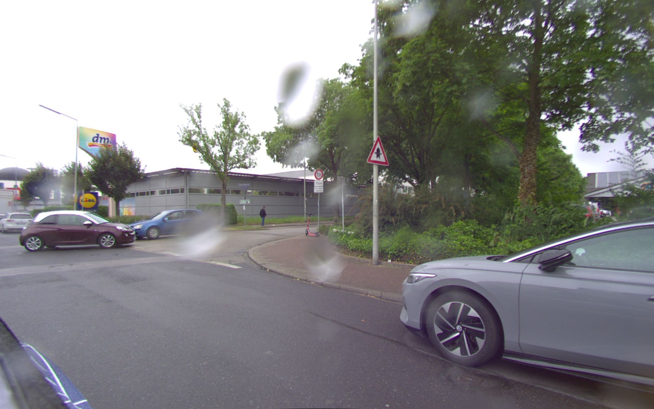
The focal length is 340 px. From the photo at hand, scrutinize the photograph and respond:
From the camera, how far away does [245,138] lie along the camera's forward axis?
26.3 meters

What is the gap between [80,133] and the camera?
28.9m

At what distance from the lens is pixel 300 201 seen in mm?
42888

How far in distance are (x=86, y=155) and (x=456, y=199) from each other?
31.5 meters

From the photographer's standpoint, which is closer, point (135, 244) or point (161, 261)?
point (161, 261)

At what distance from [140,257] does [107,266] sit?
1.63m

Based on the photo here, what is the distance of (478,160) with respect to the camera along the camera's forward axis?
17.8 metres

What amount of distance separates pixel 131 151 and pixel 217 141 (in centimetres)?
724

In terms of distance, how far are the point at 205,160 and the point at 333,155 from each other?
10061 millimetres

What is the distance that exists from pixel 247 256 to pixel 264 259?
130 cm

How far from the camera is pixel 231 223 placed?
28.5 meters

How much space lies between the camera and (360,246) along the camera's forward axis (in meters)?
9.79

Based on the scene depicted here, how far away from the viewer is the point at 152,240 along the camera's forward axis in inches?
657

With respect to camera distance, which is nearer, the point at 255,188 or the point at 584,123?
the point at 584,123

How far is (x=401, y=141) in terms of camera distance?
13.1 meters

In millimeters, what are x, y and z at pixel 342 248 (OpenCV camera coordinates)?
(656, 1359, 10600)

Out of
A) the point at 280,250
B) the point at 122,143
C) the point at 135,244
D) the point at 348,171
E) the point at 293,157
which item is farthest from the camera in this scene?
the point at 122,143

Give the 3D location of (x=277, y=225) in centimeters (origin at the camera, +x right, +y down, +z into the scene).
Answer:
(-423, 204, 3236)

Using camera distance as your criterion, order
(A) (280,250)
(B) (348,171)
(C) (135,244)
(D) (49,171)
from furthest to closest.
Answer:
(D) (49,171)
(B) (348,171)
(C) (135,244)
(A) (280,250)

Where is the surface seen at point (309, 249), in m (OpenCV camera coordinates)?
(-0.46, 1.65, 12.49)

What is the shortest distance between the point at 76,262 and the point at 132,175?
19.8 metres

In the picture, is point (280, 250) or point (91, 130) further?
point (91, 130)

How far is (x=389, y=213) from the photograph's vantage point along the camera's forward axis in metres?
10.8
